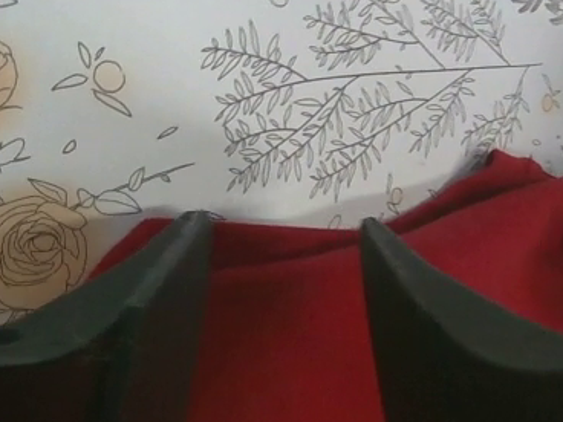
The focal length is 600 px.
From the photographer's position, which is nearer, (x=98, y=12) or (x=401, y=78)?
(x=98, y=12)

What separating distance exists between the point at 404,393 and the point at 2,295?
8.8 centimetres

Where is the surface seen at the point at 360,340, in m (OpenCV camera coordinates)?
(0.023, 0.037, 0.177)

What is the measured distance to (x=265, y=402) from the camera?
16.2 cm

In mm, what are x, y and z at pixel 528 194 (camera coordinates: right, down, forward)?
(95, -6, 229)

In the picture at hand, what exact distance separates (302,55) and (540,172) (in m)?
0.133

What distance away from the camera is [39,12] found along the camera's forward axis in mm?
126

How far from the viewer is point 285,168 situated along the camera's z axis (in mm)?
177

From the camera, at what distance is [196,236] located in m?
0.137

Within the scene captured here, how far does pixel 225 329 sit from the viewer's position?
6.12 inches

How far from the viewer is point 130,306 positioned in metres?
0.089

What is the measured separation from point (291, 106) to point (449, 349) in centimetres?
11.0

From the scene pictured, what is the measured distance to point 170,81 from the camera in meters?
0.149

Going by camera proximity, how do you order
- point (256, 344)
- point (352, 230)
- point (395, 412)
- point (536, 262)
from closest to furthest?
point (395, 412) < point (256, 344) < point (352, 230) < point (536, 262)

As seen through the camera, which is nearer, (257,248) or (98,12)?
(98,12)

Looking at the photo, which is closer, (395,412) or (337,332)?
(395,412)

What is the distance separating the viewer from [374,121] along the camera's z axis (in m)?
0.197

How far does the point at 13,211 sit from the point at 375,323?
8.2cm

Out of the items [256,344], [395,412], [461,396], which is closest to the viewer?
[461,396]

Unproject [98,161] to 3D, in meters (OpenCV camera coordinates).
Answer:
(-0.043, -0.012, 0.141)

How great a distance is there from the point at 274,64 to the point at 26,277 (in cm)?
8.5

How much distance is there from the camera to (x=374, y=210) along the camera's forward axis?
8.02 inches

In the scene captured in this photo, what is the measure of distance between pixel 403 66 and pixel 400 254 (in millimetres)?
104
